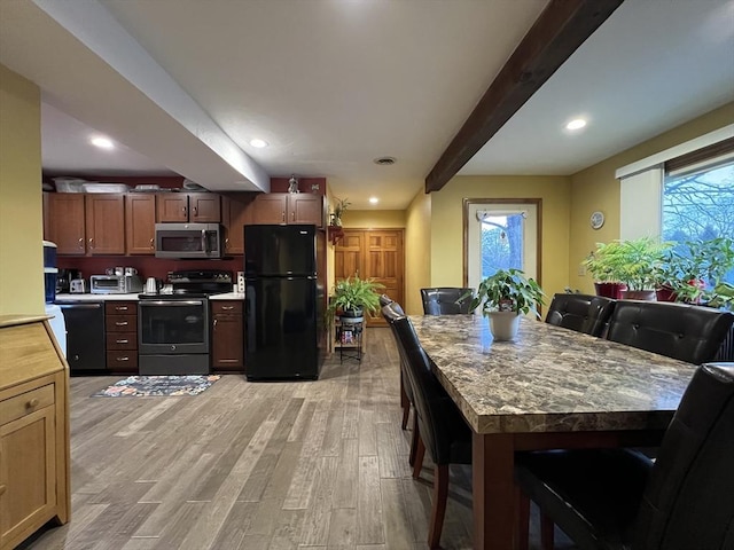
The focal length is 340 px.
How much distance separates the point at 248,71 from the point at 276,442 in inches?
91.9

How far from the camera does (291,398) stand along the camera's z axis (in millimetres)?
3154

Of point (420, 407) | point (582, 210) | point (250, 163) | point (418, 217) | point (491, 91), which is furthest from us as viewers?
point (418, 217)

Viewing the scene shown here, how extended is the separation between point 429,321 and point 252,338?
1998mm

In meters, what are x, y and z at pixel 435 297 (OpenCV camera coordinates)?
(0.68, 0.22, 3.40)

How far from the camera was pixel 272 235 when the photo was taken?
3.55 m

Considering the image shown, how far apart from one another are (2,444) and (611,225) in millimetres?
4796

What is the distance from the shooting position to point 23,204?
1656 millimetres

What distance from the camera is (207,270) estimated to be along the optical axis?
427 cm

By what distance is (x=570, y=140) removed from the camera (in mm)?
3188

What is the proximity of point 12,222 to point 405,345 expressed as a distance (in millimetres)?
1909

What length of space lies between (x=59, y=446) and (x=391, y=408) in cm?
210

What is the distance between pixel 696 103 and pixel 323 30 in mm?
2716

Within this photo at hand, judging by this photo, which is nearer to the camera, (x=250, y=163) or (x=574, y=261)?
(x=250, y=163)

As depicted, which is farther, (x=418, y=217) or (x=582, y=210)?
(x=418, y=217)

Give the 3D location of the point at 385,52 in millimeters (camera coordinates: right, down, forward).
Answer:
(100, -1184, 1815)

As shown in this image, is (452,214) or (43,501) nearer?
(43,501)

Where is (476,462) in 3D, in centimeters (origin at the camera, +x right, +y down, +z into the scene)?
(30, 51, 93)

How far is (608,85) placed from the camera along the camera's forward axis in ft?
7.24

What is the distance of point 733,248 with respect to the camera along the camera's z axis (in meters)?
2.37

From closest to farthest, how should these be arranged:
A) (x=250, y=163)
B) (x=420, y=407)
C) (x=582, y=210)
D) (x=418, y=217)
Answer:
(x=420, y=407) → (x=250, y=163) → (x=582, y=210) → (x=418, y=217)

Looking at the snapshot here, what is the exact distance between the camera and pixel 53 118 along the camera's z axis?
2.63 metres

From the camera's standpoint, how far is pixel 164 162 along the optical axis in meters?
2.93
